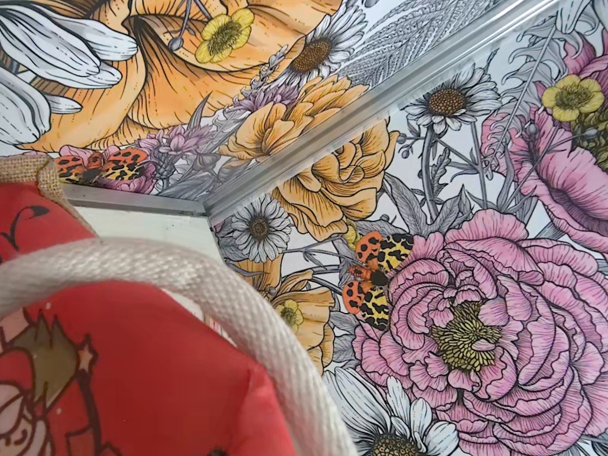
<question>Camera distance of pixel (555, 337)?</question>
<answer>63.0 cm.</answer>
<question>How far back from the lens is pixel (103, 203)?</question>
<answer>51.0 cm.</answer>
<question>Pixel (282, 82): more than 28 cm from the lens or not?</question>
<answer>Yes.</answer>
<question>So how far away from us is pixel (233, 280) in this picture?</question>
<answer>10.6 cm.</answer>
